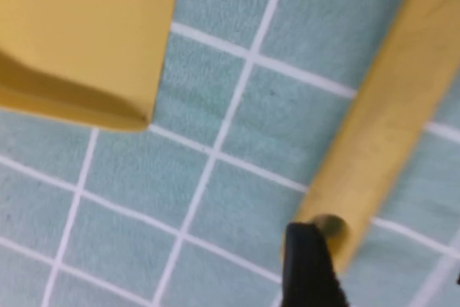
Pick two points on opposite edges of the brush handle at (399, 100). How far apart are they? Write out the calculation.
True span ≈ 2.3 cm
Edge pixels: (363, 82), (431, 116)
Apparent span = √((431 - 363)² + (116 - 82)²) = 76 px
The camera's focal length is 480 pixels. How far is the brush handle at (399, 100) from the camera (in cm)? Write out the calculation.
Depth = focal length · true span / apparent span = 480 · 2.3 / 76 = 14.5 cm
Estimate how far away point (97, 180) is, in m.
0.201
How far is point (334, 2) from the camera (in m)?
0.160
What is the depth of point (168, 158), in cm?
19.2
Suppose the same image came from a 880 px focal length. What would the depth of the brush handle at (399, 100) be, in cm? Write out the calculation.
Depth = focal length · true span / apparent span = 880 · 2.3 / 76 = 26.6 cm
